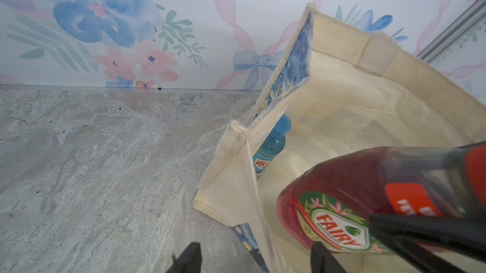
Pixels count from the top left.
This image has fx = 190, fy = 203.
- With a tolerance of 5 cm, is the gripper pointed at the red dish soap bottle seen at (x=477, y=183)?
- no
- Please report the left/right offset of the blue bottle seen at (x=271, y=148) from the gripper.
- 2.1 cm right
- What depth would a depth sensor at the camera report for the blue bottle seen at (x=271, y=148)?
- 28.0 cm
